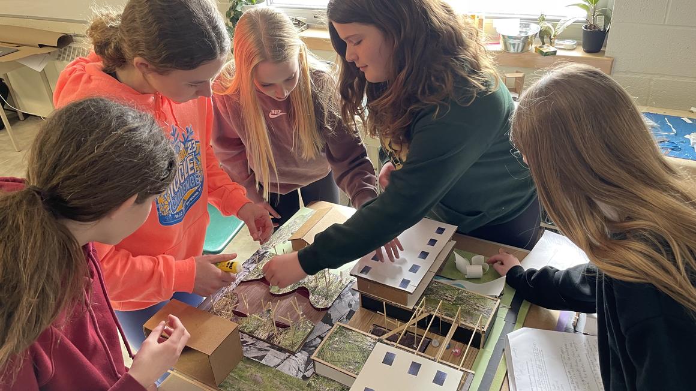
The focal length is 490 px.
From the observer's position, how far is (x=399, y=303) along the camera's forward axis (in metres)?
1.12

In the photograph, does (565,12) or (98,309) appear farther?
(565,12)

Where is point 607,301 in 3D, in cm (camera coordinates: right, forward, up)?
(48, 91, -19)

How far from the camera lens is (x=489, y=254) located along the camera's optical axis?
135cm

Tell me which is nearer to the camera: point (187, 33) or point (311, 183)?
point (187, 33)

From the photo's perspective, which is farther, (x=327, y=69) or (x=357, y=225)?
(x=327, y=69)

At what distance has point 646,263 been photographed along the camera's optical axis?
2.68ft

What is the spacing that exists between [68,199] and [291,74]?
817 mm

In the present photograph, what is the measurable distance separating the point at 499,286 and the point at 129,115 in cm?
90

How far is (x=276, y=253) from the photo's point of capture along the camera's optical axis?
1.44 metres

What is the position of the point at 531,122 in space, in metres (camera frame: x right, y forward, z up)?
(0.36, 0.96, 0.14)

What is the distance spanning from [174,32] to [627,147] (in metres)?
0.92

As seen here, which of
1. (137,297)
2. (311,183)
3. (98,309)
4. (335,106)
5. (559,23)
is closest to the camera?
(98,309)

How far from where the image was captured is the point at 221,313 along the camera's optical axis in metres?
1.22

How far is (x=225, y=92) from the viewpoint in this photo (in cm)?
154

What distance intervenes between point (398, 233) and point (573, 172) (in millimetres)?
404

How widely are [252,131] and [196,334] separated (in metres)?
0.71

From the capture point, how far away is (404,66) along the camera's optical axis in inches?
44.6

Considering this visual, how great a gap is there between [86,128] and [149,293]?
0.55m

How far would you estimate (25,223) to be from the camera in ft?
2.27

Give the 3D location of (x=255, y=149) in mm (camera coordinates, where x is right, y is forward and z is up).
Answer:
(-299, 1603, 151)

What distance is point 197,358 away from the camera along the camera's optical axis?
1123 mm

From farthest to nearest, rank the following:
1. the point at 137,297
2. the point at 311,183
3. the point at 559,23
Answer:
1. the point at 559,23
2. the point at 311,183
3. the point at 137,297
